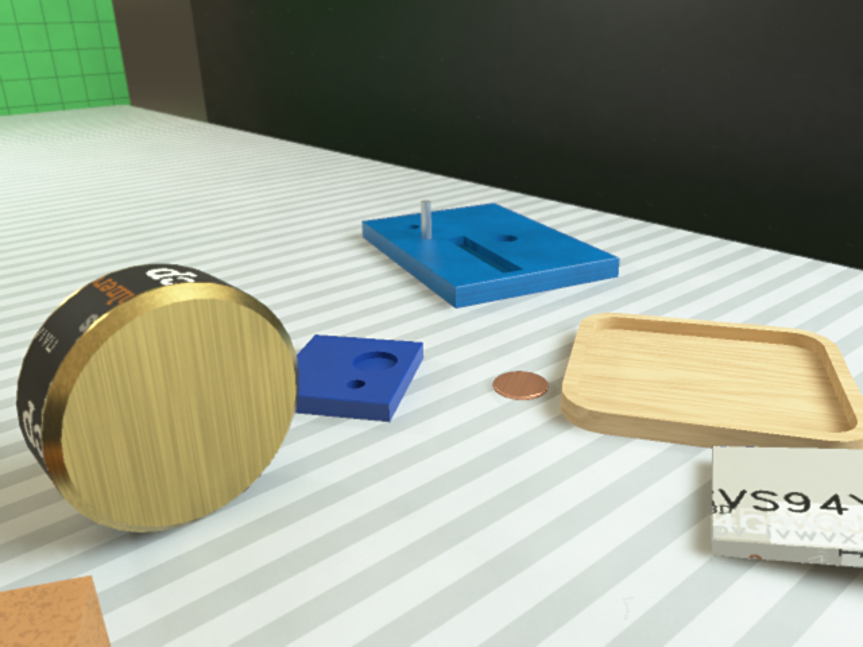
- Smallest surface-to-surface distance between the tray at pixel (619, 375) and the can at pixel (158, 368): 111 millimetres
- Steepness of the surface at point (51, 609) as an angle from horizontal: 0°
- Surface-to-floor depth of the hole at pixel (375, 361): 4 millimetres
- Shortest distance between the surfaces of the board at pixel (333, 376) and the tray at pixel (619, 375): 70 millimetres
